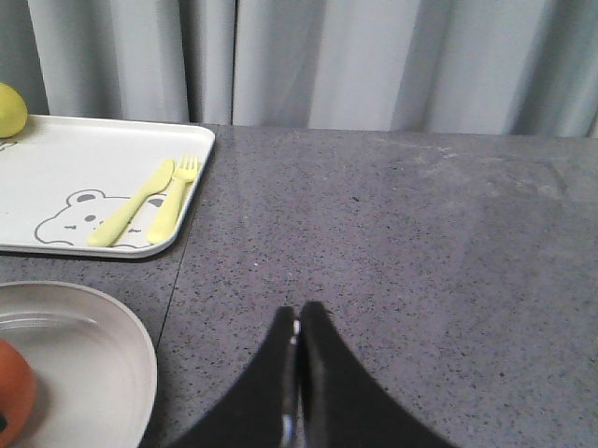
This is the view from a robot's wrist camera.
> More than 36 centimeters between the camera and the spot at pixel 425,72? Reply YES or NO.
YES.
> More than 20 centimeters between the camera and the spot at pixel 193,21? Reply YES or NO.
YES.
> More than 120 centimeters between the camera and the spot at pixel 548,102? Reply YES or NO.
NO.
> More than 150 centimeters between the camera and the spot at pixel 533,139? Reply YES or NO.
NO.
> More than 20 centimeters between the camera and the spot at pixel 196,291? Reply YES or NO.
YES.
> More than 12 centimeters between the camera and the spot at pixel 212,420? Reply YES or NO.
NO.
